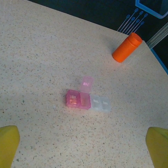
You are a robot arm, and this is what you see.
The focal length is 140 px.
Prompt: Find the depth of the pill box at (88, 100). Roughly is fine. Reply in plain English.
Response: The picture puts the pill box at (88, 100) at a depth of 33 centimetres.

Prompt: Quick one: the surface at (16, 31) or the surface at (19, 157), which is farther out from the camera? Reply in plain English.
Response: Measured from the camera, the farther of the surface at (19, 157) and the surface at (16, 31) is the surface at (16, 31).

Prompt: The surface at (135, 74) — depth? Roughly is fine. Reply in plain English.
Response: The range from the camera to the surface at (135, 74) is 55 centimetres.

Prompt: The surface at (154, 63) nearer to the lens than the surface at (47, 25)? True or false?
Response: false

Prompt: how far away is the surface at (120, 60) from the camera in this shot
Roughly is fine. Reply in plain English.
Response: The distance between the lens and the surface at (120, 60) is 53 centimetres.

Prompt: The surface at (2, 142) is how far from the camera? Roughly is fine. Reply in plain English.
Response: The distance from the camera to the surface at (2, 142) is 7 centimetres.

